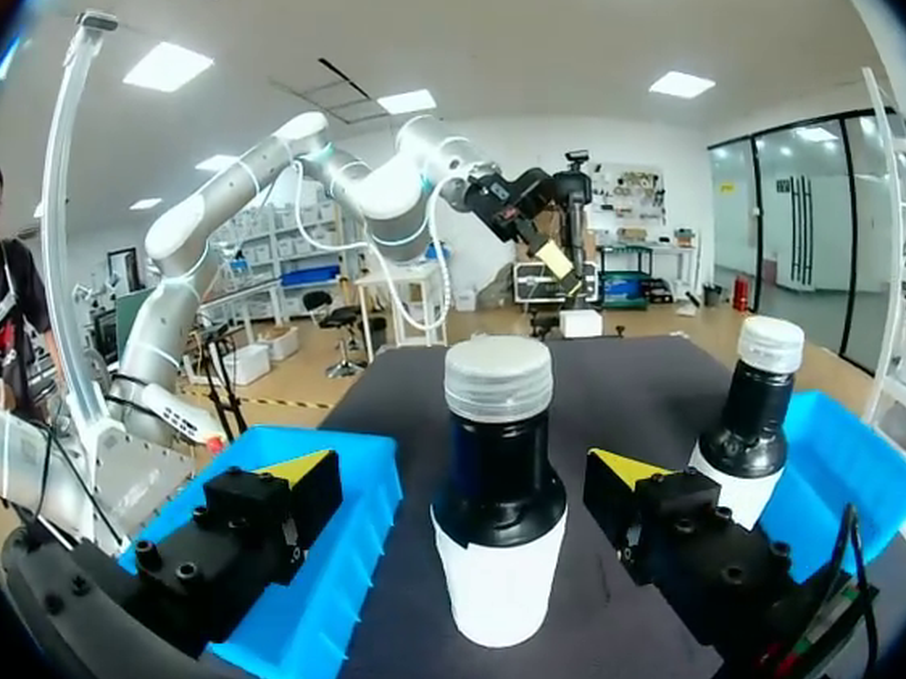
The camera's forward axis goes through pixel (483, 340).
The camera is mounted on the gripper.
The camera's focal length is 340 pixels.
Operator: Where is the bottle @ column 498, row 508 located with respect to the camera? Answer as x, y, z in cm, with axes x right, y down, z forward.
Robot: 0.8, 6.6, 11.9
